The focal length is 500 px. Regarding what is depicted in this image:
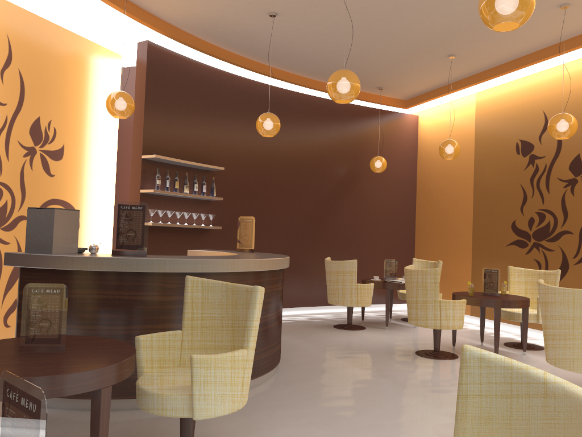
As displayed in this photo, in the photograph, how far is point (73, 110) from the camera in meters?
6.47

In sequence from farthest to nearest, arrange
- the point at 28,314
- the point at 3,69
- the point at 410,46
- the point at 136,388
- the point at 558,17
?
1. the point at 410,46
2. the point at 558,17
3. the point at 3,69
4. the point at 136,388
5. the point at 28,314

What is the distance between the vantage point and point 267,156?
8304mm

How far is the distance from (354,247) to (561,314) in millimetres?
5469

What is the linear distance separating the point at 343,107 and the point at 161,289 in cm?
636

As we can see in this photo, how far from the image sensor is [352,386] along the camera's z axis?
4.45m

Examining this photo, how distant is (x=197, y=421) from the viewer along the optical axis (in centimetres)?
346

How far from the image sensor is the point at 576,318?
3802 millimetres

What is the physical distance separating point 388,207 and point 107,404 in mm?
7914

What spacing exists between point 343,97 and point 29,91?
3.85 metres

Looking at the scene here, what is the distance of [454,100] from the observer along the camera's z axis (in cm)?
907

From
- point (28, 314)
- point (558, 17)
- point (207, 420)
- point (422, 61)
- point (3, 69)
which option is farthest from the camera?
point (422, 61)

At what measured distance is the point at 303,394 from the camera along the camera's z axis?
4172mm

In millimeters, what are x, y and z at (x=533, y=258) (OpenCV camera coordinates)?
(3553, 586, 7370)

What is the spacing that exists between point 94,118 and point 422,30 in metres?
4.47

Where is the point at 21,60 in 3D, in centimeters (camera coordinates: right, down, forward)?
(-310, -182, 579)

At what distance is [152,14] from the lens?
6.29 m

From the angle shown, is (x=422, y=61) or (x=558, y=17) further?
(x=422, y=61)

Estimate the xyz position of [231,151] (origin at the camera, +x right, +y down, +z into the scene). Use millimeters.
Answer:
(-929, -1035, 7811)

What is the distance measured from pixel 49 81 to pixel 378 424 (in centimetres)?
539

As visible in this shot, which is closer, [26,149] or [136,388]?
[136,388]

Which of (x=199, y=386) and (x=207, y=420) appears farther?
(x=207, y=420)

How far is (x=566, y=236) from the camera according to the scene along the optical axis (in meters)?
6.91
